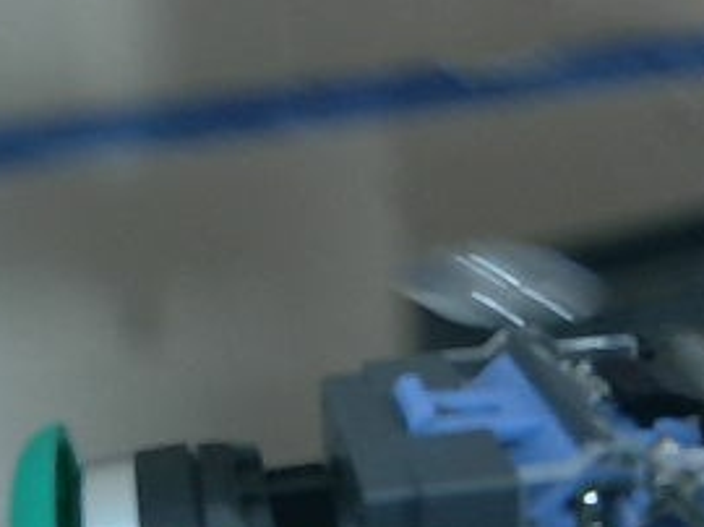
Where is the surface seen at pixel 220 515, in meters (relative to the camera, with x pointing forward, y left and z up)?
(0.130, 0.014, -0.027)

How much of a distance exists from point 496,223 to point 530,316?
7.3cm

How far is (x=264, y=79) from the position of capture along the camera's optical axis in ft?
0.763

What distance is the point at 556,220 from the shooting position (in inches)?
10.11

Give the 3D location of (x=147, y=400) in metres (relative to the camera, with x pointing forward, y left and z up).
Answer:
(0.246, 0.042, -0.028)

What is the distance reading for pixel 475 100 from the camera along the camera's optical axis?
0.802 feet

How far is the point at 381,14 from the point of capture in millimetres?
235

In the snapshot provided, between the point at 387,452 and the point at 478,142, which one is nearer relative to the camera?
the point at 387,452

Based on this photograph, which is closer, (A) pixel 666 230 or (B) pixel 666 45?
(A) pixel 666 230

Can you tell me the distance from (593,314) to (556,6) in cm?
8.2

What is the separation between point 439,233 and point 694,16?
0.069 meters

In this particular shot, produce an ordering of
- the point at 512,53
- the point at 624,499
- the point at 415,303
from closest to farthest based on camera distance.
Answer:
the point at 624,499 → the point at 415,303 → the point at 512,53

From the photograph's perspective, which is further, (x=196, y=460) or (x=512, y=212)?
(x=512, y=212)

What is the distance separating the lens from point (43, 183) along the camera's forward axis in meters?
0.228

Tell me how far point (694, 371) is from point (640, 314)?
14 millimetres

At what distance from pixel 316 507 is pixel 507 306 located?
5.9 cm

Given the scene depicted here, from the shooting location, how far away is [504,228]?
25.4 centimetres

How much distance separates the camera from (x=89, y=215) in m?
0.232

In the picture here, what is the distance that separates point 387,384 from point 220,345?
0.109m

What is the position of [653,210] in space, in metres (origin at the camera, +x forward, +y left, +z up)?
(0.262, -0.064, 0.012)

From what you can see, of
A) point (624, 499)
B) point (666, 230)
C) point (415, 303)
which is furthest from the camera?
point (666, 230)

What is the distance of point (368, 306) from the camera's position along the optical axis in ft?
0.825

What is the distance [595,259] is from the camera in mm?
200
